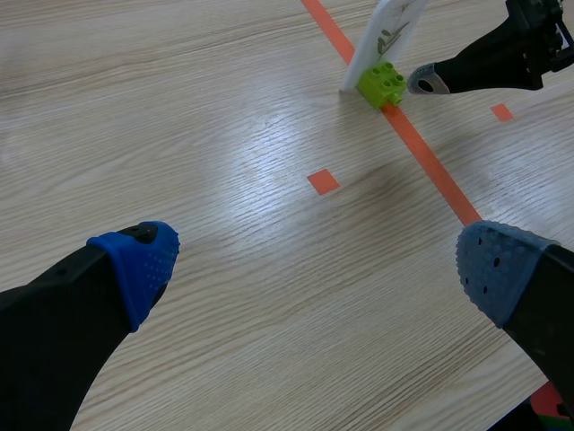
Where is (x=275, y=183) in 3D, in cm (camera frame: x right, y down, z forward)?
(-1.2, -3.1, 28.8)

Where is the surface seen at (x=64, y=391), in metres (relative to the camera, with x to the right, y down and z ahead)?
(-0.047, 0.035, 0.072)

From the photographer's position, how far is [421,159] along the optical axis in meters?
0.317

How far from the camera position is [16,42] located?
30.9cm

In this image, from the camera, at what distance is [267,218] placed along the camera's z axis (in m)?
0.275

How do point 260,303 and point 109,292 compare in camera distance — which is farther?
point 260,303

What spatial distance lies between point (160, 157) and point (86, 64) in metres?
0.120

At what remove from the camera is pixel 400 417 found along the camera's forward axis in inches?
9.14

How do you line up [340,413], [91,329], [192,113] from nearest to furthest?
[91,329], [340,413], [192,113]

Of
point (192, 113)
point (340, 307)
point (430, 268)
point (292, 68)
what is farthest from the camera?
point (292, 68)

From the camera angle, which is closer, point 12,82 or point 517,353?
point 517,353

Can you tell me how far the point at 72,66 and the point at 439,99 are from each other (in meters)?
0.344

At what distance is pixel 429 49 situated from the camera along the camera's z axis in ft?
1.229

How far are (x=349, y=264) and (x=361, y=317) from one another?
0.040m

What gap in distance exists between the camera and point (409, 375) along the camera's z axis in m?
0.243

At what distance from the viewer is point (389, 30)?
28.3 centimetres

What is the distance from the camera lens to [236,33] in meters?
0.347

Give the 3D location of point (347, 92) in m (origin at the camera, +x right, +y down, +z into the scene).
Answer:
(0.054, -0.124, 0.336)

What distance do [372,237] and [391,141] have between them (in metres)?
0.098

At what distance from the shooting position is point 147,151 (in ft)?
0.933

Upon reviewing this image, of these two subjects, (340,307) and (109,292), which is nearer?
(109,292)

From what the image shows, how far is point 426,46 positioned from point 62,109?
0.360 m

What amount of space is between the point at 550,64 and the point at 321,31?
0.214 m
